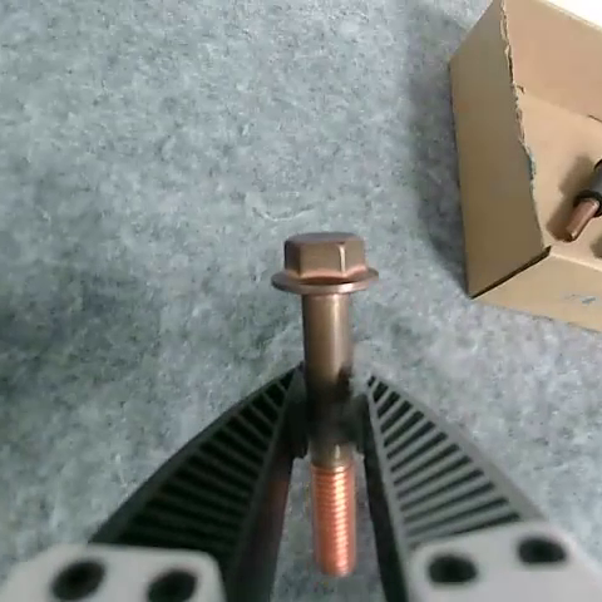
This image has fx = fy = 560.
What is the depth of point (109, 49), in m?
0.222
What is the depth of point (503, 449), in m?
0.226
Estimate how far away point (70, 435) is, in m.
0.164
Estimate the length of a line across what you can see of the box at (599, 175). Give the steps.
Real size: about 15.9 cm
Edges: (599, 26), (599, 330)
Size in the image = 330 - 26 = 304 px
